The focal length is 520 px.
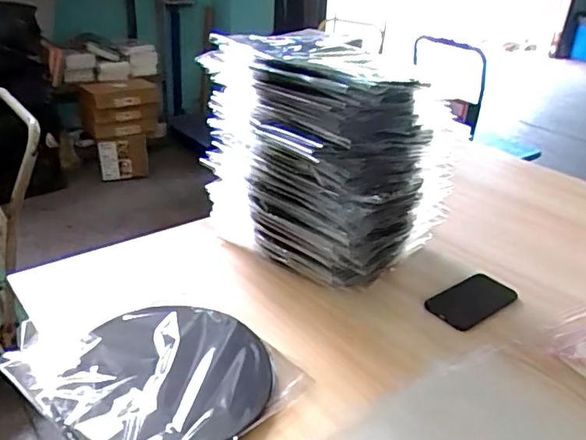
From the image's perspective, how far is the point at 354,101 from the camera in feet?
2.059

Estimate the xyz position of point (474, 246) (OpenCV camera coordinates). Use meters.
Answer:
(0.316, 0.047, 0.909)

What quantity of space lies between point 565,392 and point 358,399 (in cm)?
25.5

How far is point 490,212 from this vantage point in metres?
0.992

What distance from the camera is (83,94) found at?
2.648m

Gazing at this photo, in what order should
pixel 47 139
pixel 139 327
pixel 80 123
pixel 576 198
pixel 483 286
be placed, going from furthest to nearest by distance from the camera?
pixel 80 123, pixel 47 139, pixel 576 198, pixel 483 286, pixel 139 327

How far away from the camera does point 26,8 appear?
2.462 m

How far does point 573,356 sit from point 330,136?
0.441 m

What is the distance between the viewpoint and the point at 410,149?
2.435ft

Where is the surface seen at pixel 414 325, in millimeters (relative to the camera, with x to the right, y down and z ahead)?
(173, 150, 744)

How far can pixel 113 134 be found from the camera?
2.681m

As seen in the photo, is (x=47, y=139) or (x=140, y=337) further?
(x=47, y=139)

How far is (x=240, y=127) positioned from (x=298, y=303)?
28.9 cm

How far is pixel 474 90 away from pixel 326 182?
2.326 meters

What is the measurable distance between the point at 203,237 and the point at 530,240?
23.27 inches

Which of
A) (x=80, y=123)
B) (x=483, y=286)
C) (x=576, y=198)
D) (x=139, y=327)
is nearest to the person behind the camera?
(x=139, y=327)

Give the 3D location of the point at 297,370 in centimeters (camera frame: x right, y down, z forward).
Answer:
(0.5, 18.8, 65.5)

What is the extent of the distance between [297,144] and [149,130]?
2.266 m

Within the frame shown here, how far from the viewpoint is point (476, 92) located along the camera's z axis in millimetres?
2742

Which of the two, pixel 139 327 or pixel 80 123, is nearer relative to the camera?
pixel 139 327

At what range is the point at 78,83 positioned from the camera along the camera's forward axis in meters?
2.628

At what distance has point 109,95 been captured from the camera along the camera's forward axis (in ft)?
8.461
